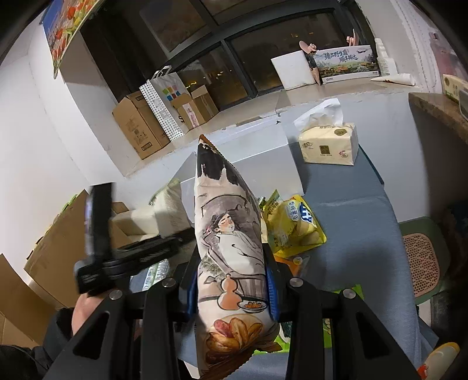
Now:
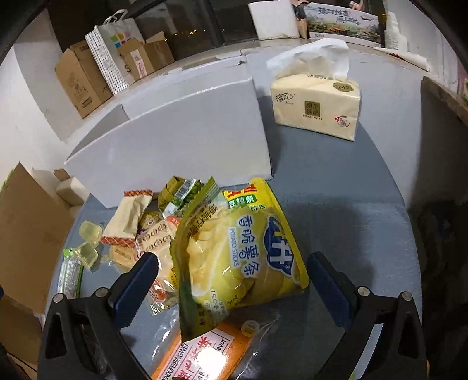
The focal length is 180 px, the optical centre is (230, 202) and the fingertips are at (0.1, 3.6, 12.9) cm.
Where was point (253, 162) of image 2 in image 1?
[292, 186]
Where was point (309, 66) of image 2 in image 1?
[319, 121]
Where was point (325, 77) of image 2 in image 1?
[330, 126]
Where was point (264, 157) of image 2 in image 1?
[298, 184]
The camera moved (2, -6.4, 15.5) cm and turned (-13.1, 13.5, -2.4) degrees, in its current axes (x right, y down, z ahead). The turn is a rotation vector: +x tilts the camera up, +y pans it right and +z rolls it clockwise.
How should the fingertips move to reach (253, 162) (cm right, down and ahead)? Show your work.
Same point in image 1: (292, 186)
Lens distortion: too large to triangulate
Depth by eye: about 18.6 cm
Right of the camera = (x - centre x) * depth / focal length = (253 - 230) * 18.6 / 180 = 2.4 cm
Down from the camera = (y - centre y) * depth / focal length = (162 - 202) * 18.6 / 180 = -4.1 cm
From the fingertips = (right, down, depth) - fingertips = (2.4, -4.1, 18.6) - (0.1, 3.6, 12.9) = (2.3, -7.7, 5.7) cm
Between the fingers? no
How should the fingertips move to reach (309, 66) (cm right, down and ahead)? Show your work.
Same point in image 1: (319, 121)
Lens distortion: noticeable, but triangulation still works here
Corrected for the turn = (319, 121) rotated by (13.1, -13.5, 2.4) degrees = (283, 79)
Parallax in x = 283 - 309 = -26 px
Pixels from centre = 283 - 230 = 53 px
Depth = (focal length * move right - pixels from centre * move ahead) / parallax = (180 * 2 - 53 * 15.5) / (-26) = (360 - 821.5) / (-26) = -461.5 / (-26) = 17.8 cm
Right of the camera: about 10.9 cm
Down from the camera: about -18.9 cm
From the fingertips = (right, down, depth) - fingertips = (10.9, -18.9, 17.8) - (0.1, 3.6, 12.9) = (10.8, -22.5, 4.9) cm
Between the fingers? no
